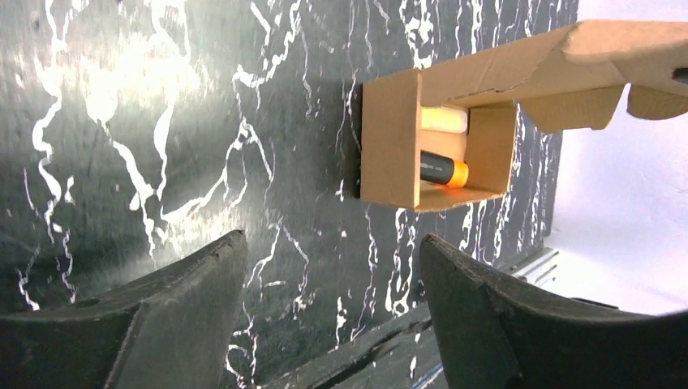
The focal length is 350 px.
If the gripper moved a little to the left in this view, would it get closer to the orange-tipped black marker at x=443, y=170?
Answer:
No
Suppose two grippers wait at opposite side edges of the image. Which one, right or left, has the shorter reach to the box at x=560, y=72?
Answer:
Right
